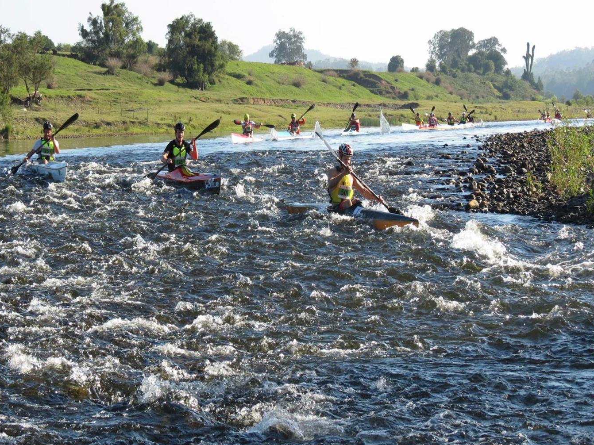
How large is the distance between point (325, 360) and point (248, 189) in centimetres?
1582

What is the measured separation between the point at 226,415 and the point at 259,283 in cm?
526

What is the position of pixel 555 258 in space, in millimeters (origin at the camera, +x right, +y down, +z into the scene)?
(5369, 741, 13922)

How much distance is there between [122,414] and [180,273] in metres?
5.93

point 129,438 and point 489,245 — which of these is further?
point 489,245

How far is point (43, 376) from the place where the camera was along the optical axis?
833 centimetres

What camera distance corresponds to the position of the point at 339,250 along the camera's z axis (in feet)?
49.2

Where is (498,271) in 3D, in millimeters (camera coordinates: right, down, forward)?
(3913, 951, 13034)

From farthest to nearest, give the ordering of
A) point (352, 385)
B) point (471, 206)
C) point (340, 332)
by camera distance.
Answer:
point (471, 206) → point (340, 332) → point (352, 385)

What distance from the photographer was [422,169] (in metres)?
29.6

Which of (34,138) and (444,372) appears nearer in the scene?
(444,372)

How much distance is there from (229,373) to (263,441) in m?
1.78

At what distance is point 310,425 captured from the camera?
7136 mm

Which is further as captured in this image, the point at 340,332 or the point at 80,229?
the point at 80,229

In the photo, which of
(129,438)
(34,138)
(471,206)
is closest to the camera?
(129,438)

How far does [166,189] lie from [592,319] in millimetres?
16079

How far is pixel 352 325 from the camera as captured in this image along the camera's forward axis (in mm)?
10433

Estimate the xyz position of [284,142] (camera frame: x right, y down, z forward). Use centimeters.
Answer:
(-89, -563, 4726)

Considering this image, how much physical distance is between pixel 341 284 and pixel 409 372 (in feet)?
13.5

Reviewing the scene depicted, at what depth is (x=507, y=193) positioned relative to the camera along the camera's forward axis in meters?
21.4

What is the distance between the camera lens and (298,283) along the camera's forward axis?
1255 cm

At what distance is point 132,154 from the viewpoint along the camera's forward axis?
37.3 m

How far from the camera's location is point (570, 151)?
2162 centimetres
